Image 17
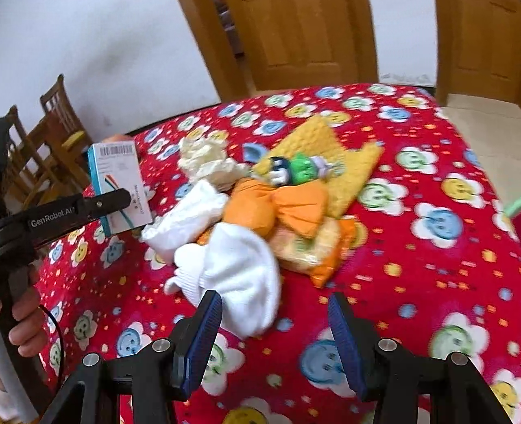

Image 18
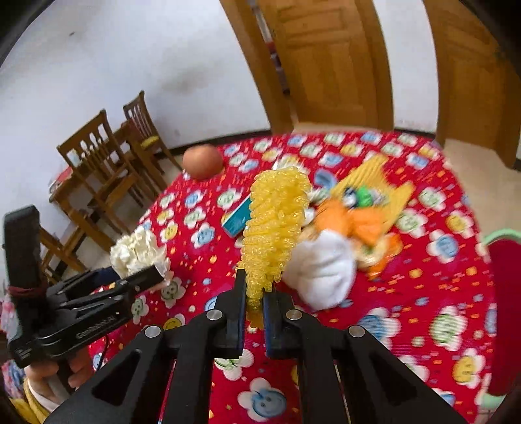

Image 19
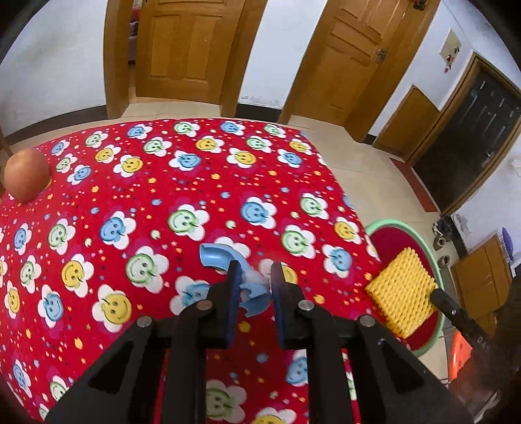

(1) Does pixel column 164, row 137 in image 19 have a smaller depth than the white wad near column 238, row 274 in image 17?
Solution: no
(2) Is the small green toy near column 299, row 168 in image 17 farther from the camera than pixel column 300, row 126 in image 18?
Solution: no
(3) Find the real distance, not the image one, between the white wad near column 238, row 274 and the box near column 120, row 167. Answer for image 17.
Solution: 6.9 in
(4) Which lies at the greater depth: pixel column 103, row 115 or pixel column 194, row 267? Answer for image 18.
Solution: pixel column 103, row 115
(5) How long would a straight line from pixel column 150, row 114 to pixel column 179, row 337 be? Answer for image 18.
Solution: 96.1 in
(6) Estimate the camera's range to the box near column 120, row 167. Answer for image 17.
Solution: 8.5 in
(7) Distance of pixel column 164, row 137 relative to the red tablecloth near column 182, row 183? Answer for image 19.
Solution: 3.7 in
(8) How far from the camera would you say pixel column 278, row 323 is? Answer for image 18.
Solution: 2.9 in
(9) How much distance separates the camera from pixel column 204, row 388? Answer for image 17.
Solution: 4.7 in
